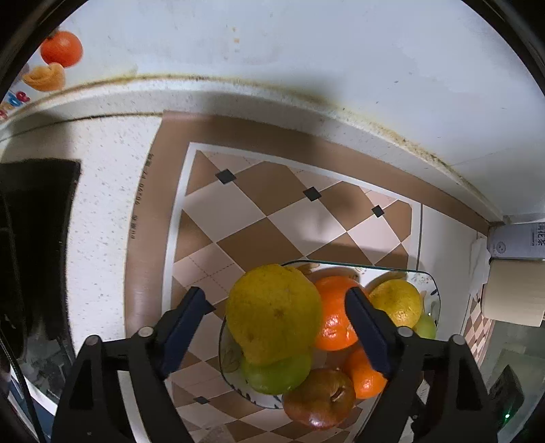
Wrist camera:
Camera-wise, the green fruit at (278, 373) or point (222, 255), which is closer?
green fruit at (278, 373)
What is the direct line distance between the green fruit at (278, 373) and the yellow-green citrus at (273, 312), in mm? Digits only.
66
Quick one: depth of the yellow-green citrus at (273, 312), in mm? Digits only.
100
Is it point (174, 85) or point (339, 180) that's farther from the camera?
point (339, 180)
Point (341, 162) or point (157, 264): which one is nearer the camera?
point (157, 264)
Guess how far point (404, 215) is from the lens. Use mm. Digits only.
222
